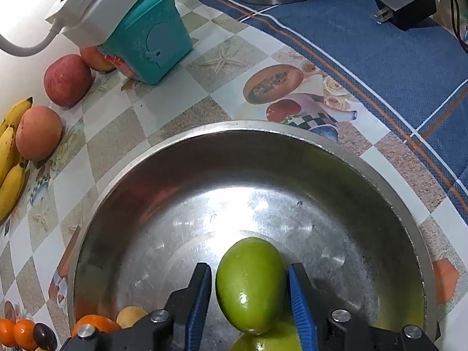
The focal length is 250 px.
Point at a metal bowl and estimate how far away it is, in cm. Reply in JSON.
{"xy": [216, 185], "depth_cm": 16.6}
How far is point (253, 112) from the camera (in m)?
0.18
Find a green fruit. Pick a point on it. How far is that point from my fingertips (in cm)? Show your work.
Where the fingertips would meet: pixel (248, 274), depth ~ 12.9 cm
Green fruit: pixel (251, 275), depth ~ 10.9 cm
Forward = object depth - fingertip depth = 10.9 - 12.9 = -2.0 cm
Right of the fingertips ~ 0.1 cm
Down from the fingertips ~ -0.5 cm
Straight-line distance = sqrt(forward**2 + right**2 + down**2) = sqrt((-2.0)**2 + 0.1**2 + (-0.5)**2) = 2.1 cm
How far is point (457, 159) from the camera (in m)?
0.13
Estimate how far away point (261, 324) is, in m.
0.10
